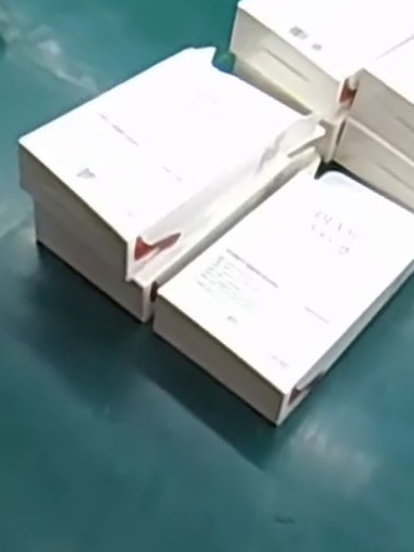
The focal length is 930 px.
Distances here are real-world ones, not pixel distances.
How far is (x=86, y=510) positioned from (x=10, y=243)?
0.185 metres

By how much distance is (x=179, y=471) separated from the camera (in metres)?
0.512

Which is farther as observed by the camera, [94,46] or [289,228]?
[94,46]

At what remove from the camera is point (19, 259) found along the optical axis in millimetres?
589

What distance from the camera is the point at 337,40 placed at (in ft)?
2.007

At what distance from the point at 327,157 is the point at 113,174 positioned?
0.177m

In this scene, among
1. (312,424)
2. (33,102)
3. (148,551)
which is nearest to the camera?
(148,551)

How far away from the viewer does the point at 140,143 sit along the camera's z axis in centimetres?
54.8

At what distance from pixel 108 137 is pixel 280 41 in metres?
0.153

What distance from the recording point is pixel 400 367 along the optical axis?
56.0 centimetres

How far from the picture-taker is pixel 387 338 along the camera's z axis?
571mm

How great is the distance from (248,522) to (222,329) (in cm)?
10.4

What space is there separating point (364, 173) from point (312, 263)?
0.405 ft

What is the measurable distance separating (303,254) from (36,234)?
17.0cm

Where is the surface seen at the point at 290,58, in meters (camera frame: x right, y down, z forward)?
(0.057, -0.147, 0.625)

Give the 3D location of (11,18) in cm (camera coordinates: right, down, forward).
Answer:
(-15.4, -20.3, 72.8)

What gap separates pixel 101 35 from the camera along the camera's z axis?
731mm

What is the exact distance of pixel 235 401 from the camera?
536 mm

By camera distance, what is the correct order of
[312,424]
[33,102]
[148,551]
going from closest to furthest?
[148,551]
[312,424]
[33,102]

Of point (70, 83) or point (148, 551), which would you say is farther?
point (70, 83)

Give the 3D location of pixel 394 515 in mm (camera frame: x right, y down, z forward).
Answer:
(101, 129, 506)

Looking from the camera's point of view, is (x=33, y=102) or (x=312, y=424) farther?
(x=33, y=102)

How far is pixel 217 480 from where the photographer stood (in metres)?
0.510
